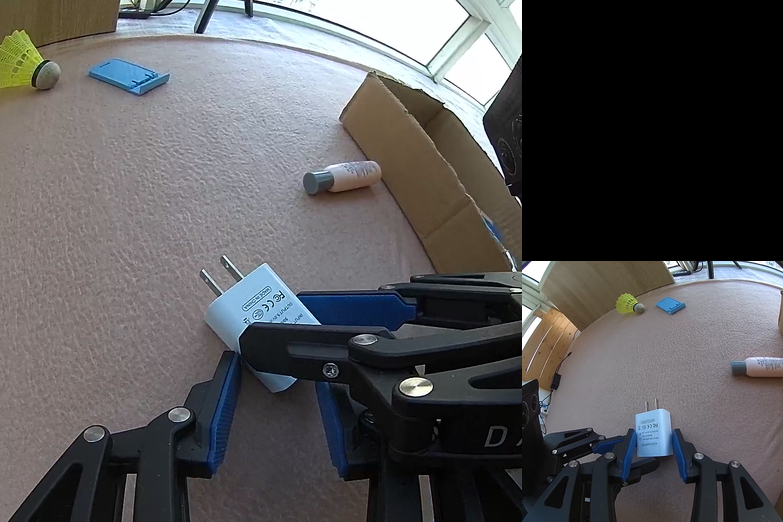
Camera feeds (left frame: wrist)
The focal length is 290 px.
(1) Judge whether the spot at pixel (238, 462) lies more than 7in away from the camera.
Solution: no
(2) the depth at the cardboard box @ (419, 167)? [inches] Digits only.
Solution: 7.8
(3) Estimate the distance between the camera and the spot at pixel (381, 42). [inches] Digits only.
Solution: 23.7
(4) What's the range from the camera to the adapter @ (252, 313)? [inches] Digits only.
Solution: 4.6
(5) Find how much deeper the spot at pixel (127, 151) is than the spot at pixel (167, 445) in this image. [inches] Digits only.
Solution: 4.1
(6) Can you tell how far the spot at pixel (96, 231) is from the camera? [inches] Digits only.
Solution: 5.3
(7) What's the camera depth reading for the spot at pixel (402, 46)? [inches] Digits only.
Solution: 24.6
